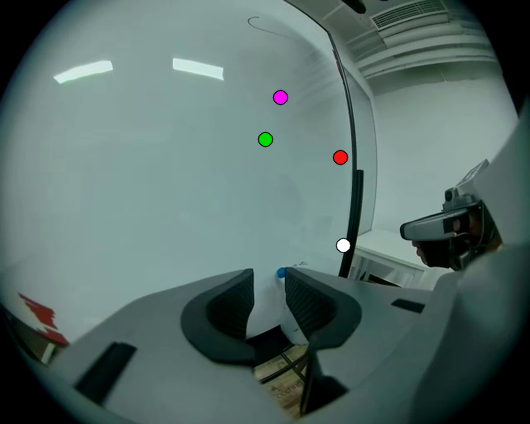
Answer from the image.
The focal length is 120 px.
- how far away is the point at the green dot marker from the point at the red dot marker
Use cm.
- 17.3 centimeters
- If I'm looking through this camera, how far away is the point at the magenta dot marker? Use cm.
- 13.3 centimeters
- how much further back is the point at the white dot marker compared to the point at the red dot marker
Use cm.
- 5.2 centimeters
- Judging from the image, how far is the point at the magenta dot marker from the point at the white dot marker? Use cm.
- 32.0 centimeters
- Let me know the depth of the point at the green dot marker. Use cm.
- 13.2 centimeters
